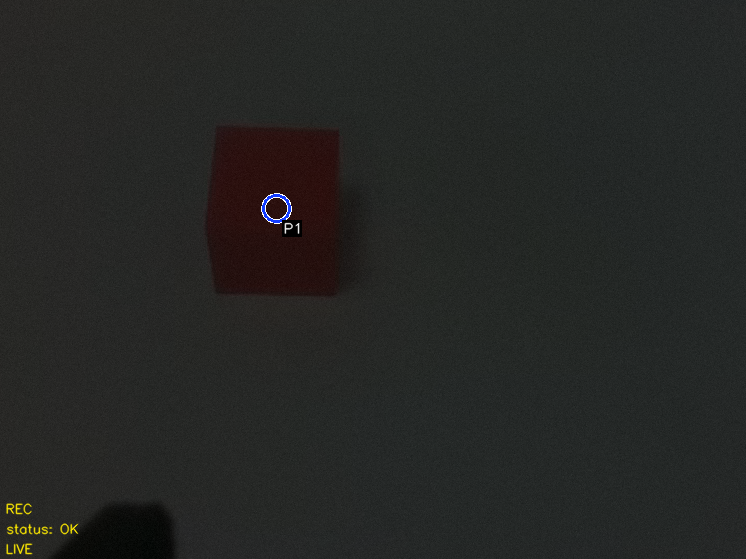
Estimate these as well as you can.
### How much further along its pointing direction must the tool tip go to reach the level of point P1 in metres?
0.262 m.

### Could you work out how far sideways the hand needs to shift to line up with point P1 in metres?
Left 0.046 m.

